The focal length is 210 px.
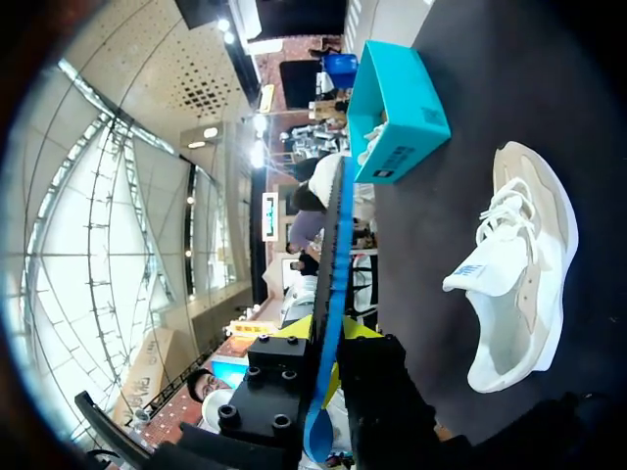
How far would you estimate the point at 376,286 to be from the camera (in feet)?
4.70

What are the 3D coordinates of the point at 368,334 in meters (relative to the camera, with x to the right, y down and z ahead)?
(0.019, 0.044, 0.089)

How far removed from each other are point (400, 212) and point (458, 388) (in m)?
0.53

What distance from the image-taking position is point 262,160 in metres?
6.28

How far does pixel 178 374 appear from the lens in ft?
10.76

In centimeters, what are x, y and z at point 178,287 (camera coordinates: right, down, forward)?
(-423.9, 133.3, 468.0)

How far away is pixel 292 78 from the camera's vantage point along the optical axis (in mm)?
4446

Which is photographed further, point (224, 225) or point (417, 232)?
point (224, 225)

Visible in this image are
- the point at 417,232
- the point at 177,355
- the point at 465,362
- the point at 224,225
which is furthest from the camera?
the point at 224,225

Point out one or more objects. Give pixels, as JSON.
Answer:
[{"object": "insole", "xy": [333, 265]}, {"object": "shoe", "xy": [514, 265]}]

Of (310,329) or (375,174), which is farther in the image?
(375,174)

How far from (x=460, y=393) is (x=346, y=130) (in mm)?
4640

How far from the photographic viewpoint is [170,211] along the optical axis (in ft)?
15.20

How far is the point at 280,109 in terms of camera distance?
5.16m

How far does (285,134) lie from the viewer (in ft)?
13.39

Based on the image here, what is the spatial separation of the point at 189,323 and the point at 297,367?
6.52m

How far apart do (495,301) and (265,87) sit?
22.334 ft

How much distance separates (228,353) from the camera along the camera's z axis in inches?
147.59
